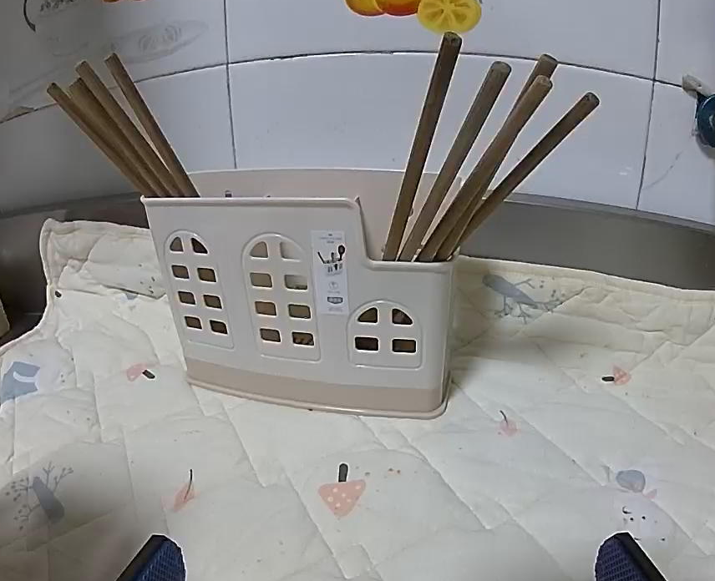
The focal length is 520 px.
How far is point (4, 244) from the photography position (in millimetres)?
489

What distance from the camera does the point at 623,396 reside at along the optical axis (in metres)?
0.328

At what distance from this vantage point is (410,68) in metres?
0.364

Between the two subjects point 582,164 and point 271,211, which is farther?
point 582,164

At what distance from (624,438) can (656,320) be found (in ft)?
0.377

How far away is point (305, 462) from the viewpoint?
288 mm

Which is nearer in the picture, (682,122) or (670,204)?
(682,122)

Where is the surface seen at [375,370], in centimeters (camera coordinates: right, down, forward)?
(1.1, 4.9, 31.1)

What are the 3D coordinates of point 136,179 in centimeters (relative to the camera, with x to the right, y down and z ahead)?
(-13.7, -7.5, 29.7)

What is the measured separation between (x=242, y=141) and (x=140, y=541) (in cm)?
31.8

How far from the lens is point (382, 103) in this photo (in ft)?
1.251

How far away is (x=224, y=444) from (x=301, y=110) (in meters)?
0.261

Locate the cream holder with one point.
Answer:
(305, 321)

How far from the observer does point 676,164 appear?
34.1cm

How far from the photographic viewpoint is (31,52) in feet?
1.345

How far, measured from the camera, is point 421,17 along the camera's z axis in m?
0.344

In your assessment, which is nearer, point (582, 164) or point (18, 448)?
point (18, 448)
